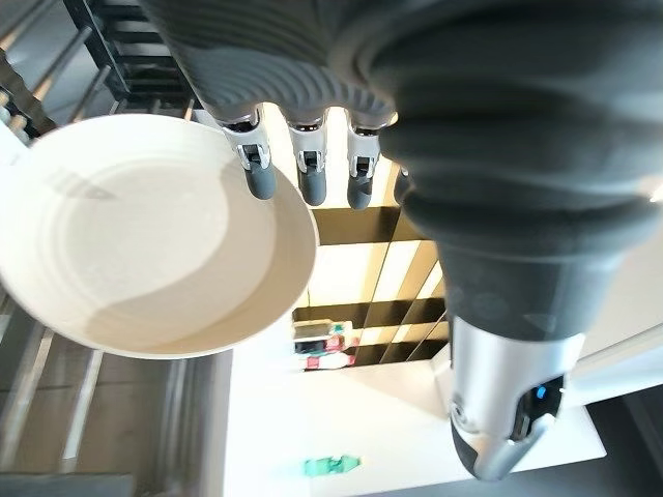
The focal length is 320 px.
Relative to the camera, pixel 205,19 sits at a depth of 67mm.
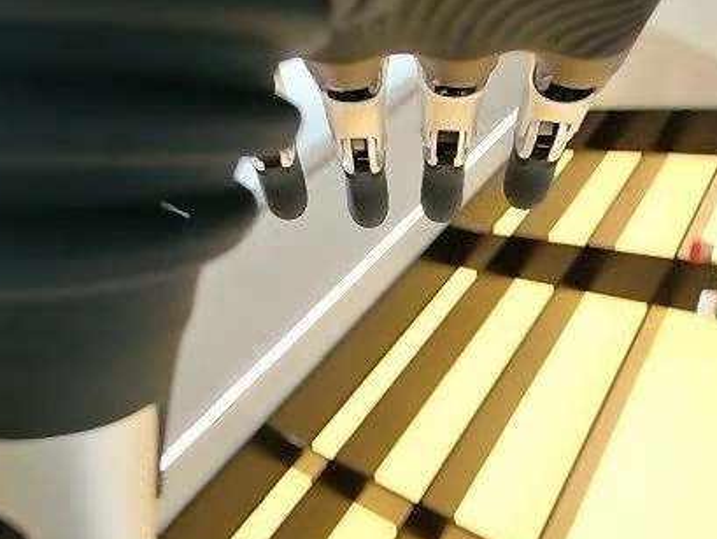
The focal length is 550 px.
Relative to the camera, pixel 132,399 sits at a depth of 76mm.
